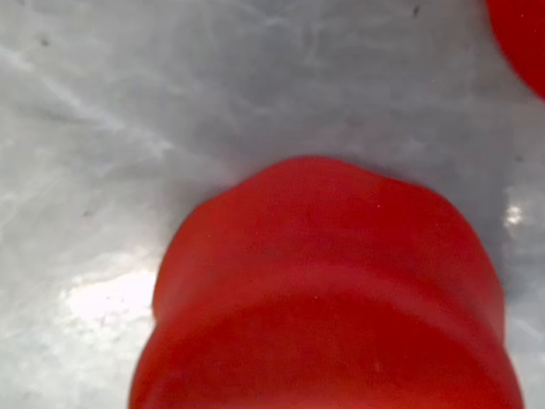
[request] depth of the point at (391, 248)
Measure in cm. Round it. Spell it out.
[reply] Eight centimetres.
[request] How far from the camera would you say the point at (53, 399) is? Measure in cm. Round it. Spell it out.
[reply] Thirteen centimetres.
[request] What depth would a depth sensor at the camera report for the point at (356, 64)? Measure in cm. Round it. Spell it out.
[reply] Nine centimetres.
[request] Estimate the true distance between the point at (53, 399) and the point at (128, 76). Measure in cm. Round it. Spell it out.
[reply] Eight centimetres.
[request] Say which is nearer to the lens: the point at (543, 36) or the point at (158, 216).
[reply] The point at (543, 36).
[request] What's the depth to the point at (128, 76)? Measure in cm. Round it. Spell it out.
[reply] Ten centimetres.
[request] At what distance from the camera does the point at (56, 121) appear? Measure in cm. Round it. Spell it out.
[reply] Ten centimetres.
